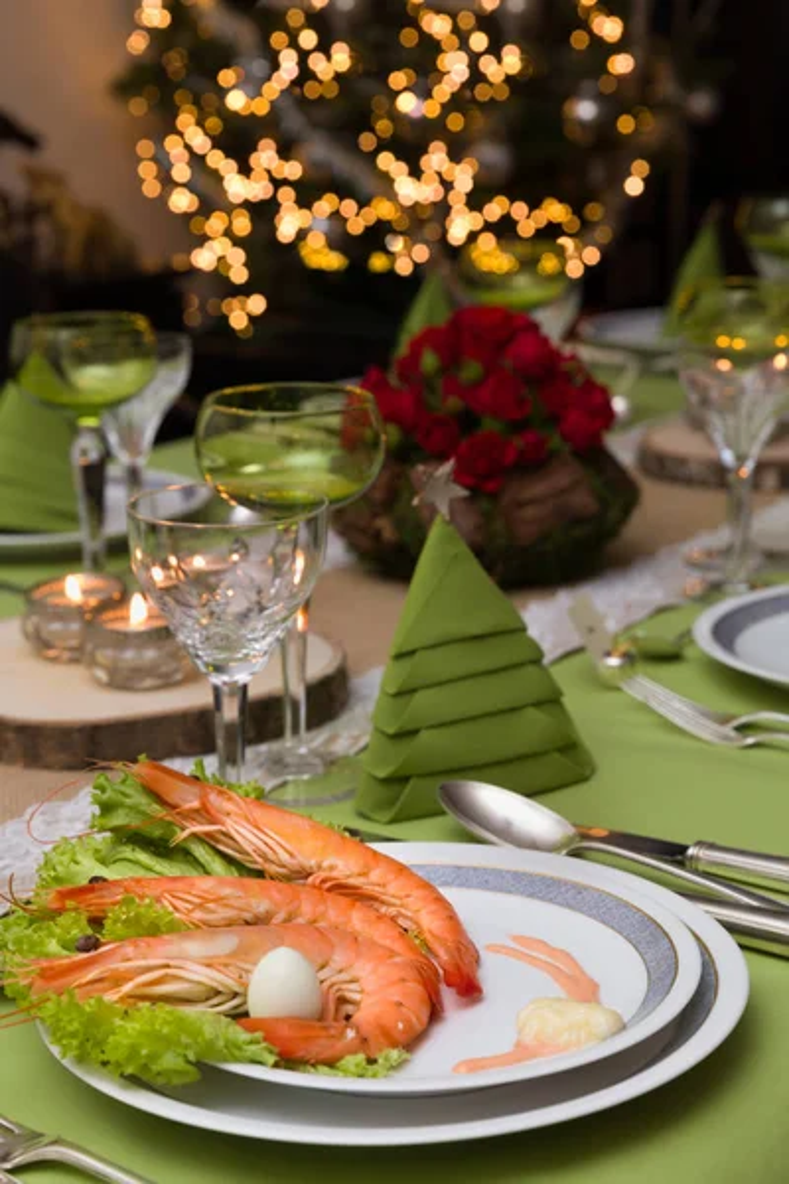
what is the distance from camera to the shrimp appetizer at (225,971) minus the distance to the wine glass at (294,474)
-379 mm
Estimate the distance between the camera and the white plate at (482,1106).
838 mm
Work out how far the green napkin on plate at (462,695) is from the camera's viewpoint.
1146 mm
